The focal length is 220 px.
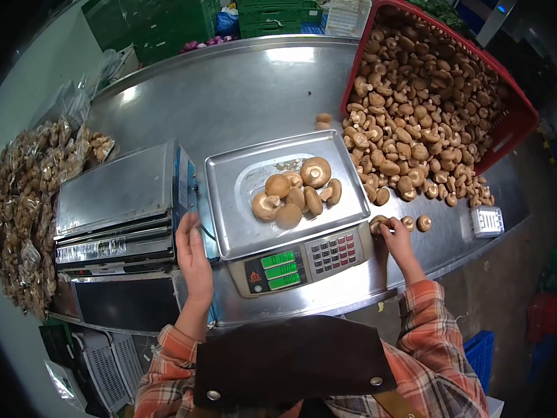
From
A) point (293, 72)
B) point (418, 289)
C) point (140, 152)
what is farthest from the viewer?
point (293, 72)

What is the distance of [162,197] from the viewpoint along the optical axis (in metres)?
0.391

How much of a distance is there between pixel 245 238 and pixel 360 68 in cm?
56.5

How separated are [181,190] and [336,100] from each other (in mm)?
621

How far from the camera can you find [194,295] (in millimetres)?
305

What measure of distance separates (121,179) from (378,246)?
674 millimetres

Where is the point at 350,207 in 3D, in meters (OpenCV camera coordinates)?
(0.158, -0.003, 0.455)

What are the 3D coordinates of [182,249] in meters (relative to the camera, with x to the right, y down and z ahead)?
(-0.153, 0.063, 0.313)

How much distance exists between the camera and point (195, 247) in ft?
1.030

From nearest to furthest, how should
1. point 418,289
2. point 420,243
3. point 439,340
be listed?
point 439,340, point 418,289, point 420,243

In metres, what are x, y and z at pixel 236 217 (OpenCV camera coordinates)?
(-0.089, 0.018, 0.444)

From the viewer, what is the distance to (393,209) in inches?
21.56

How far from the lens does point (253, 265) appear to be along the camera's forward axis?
1.491ft

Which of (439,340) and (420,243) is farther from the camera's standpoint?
(420,243)

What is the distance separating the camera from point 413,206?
551 millimetres

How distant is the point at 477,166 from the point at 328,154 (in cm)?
61.6

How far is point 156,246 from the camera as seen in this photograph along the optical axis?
36.2cm

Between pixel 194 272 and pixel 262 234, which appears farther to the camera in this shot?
pixel 262 234

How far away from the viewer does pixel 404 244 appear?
0.422 metres

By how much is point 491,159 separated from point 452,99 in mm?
260

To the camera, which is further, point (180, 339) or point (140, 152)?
point (140, 152)

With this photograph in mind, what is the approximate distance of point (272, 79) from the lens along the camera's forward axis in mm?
701

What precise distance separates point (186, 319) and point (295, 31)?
2.220 metres
